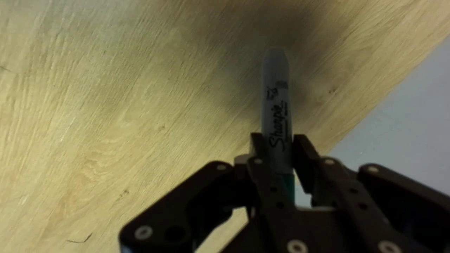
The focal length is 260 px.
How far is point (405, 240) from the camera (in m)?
0.072
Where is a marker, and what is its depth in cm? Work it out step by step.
Position in the image: (275, 115)
Edge pixels: (261, 125), (291, 124)
Apparent size = √((291 - 261)² + (125 - 124)²) = 30 px
Actual size ≈ 2.0 cm
Depth = focal length · actual size / apparent size = 260 · 2.0 / 30 = 17.3 cm
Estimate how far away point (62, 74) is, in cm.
28.4
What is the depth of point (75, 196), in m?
0.374
